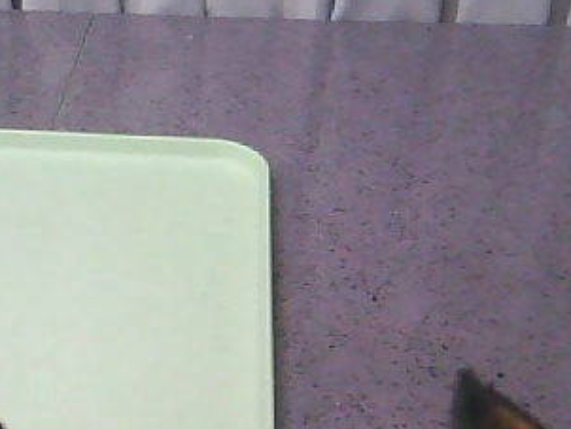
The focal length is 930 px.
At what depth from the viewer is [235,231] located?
48.7cm

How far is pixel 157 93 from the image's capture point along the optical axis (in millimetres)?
620

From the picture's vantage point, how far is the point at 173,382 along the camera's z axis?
0.391 metres

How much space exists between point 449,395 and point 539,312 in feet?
0.255

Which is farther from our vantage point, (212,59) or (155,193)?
(212,59)

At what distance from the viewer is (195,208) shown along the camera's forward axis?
1.649 ft

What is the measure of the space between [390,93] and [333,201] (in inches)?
5.71

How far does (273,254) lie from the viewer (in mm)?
477

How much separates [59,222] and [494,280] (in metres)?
0.223

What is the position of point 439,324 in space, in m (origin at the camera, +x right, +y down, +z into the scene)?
(0.071, 0.051, 0.440)

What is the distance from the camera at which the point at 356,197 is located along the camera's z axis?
52.7cm

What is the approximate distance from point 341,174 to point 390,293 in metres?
0.111

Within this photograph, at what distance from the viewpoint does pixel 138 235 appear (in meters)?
0.479

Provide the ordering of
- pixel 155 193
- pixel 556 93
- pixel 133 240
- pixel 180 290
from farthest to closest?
pixel 556 93 > pixel 155 193 > pixel 133 240 > pixel 180 290

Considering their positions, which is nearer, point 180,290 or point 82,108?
point 180,290

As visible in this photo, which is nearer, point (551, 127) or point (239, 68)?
point (551, 127)

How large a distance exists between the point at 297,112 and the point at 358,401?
0.858ft

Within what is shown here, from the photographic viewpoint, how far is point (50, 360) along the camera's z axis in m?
0.396

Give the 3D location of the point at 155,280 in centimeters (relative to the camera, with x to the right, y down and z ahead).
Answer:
(-6.3, 3.2, 44.8)

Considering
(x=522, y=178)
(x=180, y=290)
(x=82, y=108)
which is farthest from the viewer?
(x=82, y=108)

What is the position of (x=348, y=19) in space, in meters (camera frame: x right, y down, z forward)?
(0.049, -0.154, 0.744)

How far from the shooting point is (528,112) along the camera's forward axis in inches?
24.67

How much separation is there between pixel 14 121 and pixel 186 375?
0.255 metres
